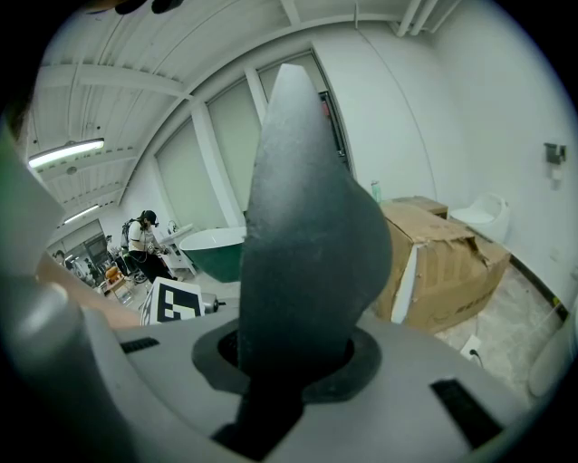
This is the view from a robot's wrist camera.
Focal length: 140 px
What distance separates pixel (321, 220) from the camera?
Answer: Its depth is about 6.2 cm.
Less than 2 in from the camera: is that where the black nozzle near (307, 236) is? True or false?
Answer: False.
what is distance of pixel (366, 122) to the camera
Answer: I'd say 100.7 cm.
